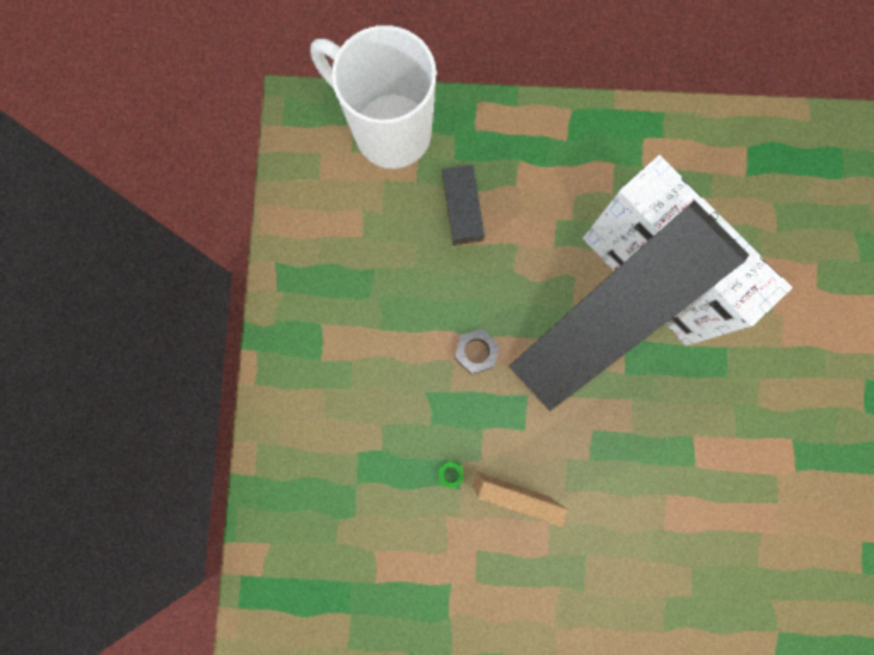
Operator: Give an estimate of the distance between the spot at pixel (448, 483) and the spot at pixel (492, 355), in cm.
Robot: About 10.8cm.
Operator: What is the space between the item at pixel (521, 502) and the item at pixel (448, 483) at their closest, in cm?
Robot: About 0.8cm.
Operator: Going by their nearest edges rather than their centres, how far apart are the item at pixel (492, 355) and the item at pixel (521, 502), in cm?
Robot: About 7.9cm.
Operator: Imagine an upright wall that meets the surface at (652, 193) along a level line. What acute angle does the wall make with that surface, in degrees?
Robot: About 90°.
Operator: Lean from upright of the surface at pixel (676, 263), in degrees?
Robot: About 43°.
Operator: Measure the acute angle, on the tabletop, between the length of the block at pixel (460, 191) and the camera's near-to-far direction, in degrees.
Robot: About 7°.
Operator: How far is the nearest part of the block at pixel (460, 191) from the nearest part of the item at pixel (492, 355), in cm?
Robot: About 7.6cm.
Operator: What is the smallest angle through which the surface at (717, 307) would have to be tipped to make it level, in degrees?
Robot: About 90°.
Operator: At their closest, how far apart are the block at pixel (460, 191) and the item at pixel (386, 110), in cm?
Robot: About 2.5cm.
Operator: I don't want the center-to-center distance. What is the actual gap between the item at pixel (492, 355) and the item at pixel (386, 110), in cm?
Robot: About 15.5cm.
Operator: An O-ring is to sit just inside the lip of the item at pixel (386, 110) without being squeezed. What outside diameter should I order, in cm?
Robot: About 7.1cm.
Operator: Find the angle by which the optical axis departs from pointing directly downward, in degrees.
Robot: About 8°.
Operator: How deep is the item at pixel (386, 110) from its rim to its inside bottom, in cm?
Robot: About 9.1cm.
